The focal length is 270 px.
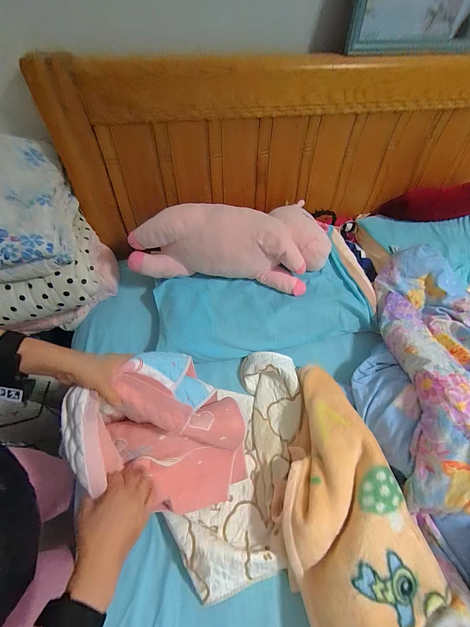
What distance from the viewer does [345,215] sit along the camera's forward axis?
1111 millimetres

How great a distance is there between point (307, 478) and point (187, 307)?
0.536 meters

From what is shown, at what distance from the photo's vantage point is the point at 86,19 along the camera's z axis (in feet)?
1.714

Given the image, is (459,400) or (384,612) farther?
(459,400)

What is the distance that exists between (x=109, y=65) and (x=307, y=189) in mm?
764

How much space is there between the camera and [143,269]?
831 mm

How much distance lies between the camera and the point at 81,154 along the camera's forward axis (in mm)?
787

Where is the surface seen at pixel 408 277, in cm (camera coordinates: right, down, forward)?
(55.1, -11.5, 84.9)

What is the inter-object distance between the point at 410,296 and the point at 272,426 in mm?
595

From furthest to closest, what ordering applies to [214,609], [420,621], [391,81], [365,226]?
[365,226] → [391,81] → [214,609] → [420,621]

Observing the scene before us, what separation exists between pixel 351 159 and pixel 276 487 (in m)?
1.067

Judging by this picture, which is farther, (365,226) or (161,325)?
(365,226)

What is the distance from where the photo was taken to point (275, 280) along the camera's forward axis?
843mm

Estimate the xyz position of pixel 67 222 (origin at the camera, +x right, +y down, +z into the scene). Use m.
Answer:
(-0.474, -0.257, 0.753)

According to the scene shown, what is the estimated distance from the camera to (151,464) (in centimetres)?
54.2

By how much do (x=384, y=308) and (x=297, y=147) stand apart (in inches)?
24.35

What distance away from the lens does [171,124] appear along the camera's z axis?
31.03 inches

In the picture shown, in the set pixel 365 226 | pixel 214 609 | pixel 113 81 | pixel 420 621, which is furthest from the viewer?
pixel 365 226

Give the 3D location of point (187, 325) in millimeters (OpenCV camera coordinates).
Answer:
(-140, 37, 794)

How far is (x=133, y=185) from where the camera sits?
1.021 m

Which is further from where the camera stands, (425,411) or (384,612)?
(425,411)

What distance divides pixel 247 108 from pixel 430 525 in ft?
3.717

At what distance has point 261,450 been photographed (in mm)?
683
